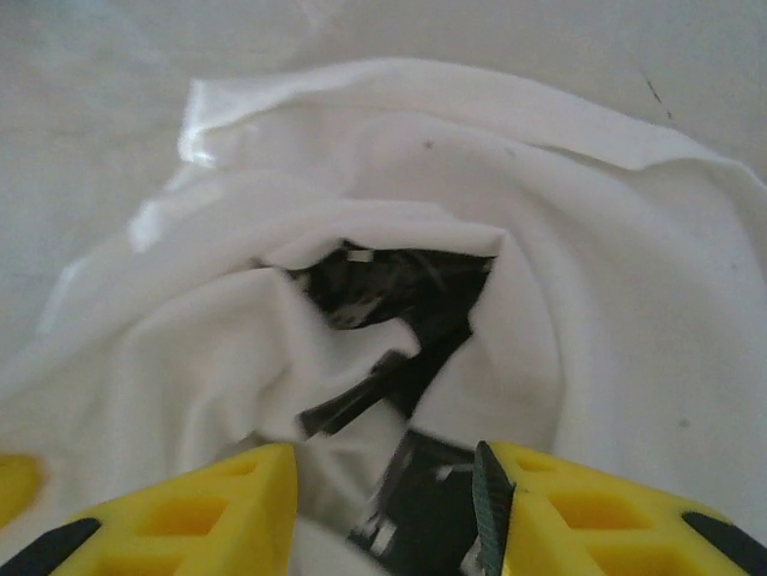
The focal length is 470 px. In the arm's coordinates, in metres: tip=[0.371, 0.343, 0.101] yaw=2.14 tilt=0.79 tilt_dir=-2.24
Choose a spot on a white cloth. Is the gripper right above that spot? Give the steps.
White cloth: pixel (614, 357)
Spot straight below the gripper: (437, 453)
Error right in the picture ≈ 0.054 m
Error up in the picture ≈ 0.029 m
Picture right, in the arm's axes = (cos(yaw), sin(yaw)) = (cos(2.14), sin(2.14)) = (-0.539, 0.842)
Picture up, in the arm's axes = (-sin(yaw), cos(yaw)) = (-0.842, -0.539)
Move = error right × picture right + error up × picture up = 0.054 × (-0.539, 0.842) + 0.029 × (-0.842, -0.539) = (-0.054, 0.030) m
Goal = tip + move = (0.371, 0.343) + (-0.054, 0.030) = (0.317, 0.373) m
Distance to move = √((-0.054)² + 0.030²) = 0.062 m
Lined up (within 0.02 m)? 0.062 ≥ 0.02, so no
